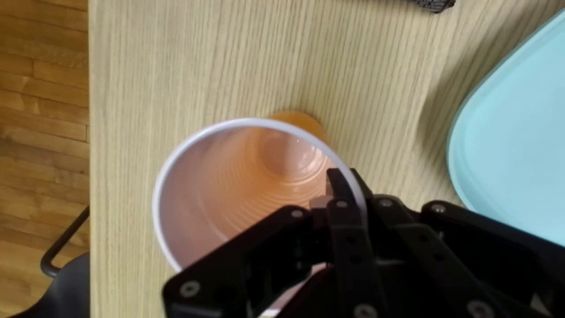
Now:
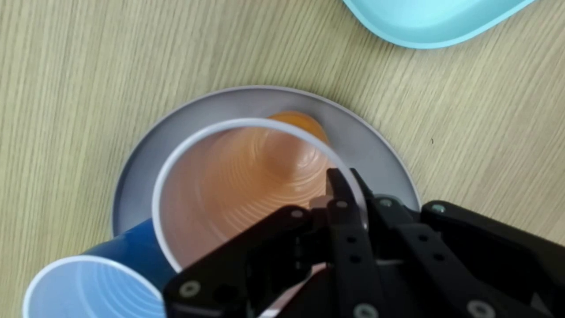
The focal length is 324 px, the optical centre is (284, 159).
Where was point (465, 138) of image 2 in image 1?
out of view
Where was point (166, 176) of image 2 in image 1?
moved
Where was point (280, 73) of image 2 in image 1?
hidden
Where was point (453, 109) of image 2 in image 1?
out of view
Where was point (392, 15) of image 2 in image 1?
hidden
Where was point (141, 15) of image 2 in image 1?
hidden
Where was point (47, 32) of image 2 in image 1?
hidden
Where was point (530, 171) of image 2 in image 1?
out of view
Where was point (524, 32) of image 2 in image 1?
out of view
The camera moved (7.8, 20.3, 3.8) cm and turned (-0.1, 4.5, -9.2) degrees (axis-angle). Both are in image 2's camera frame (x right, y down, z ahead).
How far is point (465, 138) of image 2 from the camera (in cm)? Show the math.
Same point in image 1: out of view, so can't triangulate
Estimated depth ≈ 25.3 cm
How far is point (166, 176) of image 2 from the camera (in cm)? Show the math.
Same point in image 1: it moved, so can't triangulate
Estimated depth ≈ 15.3 cm
